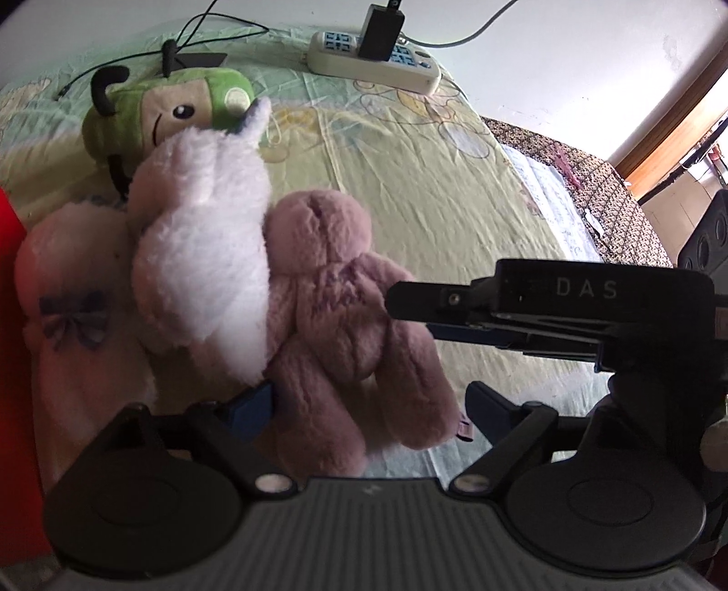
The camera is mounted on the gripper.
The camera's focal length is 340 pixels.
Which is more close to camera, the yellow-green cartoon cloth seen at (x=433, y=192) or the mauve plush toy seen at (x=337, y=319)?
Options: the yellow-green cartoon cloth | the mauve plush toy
the mauve plush toy

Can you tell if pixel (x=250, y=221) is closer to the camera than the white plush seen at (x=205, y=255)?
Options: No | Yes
No

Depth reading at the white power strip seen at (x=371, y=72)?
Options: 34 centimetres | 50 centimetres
34 centimetres

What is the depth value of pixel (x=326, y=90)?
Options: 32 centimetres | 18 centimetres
32 centimetres

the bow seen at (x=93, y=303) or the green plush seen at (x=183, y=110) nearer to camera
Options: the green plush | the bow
the bow

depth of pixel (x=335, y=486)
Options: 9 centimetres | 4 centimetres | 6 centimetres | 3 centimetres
6 centimetres

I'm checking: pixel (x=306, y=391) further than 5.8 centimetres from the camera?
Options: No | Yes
Yes

